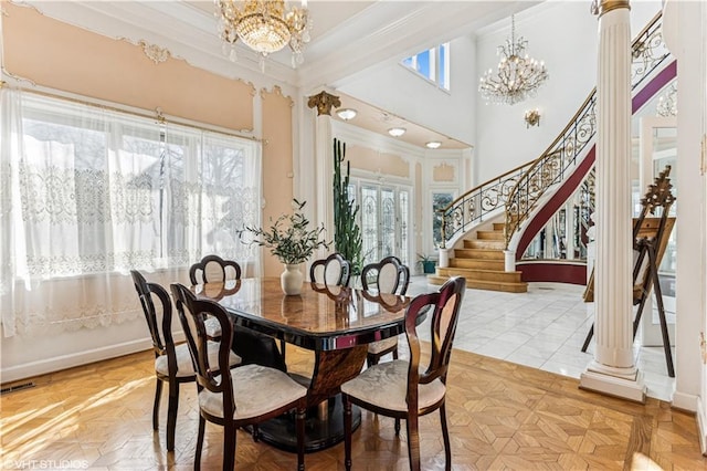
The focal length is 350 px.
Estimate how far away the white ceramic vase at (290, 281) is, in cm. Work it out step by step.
Edges: (291, 263), (291, 295)
Physical size ~ 22.4 cm
Size in the image = 295 - 263 = 32 px
Distance = focal length * physical size / size in the image = 350 * 22.4 / 32 = 245.0 cm
